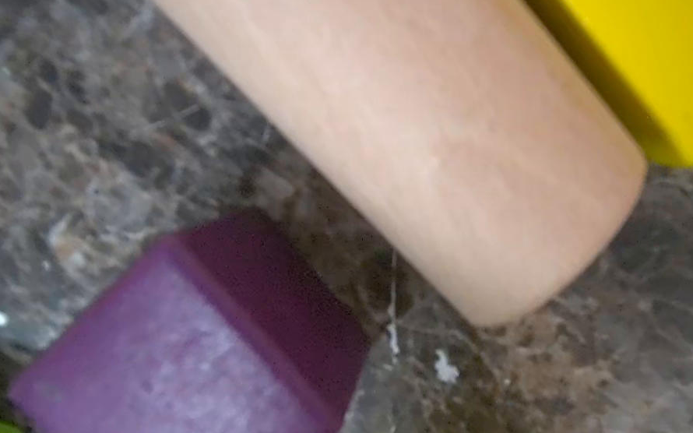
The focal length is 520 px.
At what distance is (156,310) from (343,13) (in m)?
0.04

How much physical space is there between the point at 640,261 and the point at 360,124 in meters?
0.05

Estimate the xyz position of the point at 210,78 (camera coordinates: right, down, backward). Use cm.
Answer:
(-1.9, -1.9, -8.9)

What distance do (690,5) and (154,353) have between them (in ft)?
0.25

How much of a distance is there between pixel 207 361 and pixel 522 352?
5.2 centimetres

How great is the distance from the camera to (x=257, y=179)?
90 millimetres

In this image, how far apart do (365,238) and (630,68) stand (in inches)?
1.79

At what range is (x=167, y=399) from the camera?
6.4cm

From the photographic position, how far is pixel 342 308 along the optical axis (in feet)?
0.29

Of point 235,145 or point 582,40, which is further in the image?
point 235,145

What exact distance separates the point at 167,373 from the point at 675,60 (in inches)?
2.81

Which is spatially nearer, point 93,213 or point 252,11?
point 252,11

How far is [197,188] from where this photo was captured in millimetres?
92

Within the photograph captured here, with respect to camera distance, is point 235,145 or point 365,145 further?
point 235,145

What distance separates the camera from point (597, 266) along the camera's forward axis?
82mm

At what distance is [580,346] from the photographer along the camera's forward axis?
0.08 metres

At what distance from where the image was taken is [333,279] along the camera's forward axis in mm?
90

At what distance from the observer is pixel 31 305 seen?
0.329 ft

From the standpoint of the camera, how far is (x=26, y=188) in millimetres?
97

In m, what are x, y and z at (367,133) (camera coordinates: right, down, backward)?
(0.003, -0.008, -0.059)

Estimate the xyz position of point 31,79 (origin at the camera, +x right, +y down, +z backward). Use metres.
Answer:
(-0.046, -0.018, -0.094)
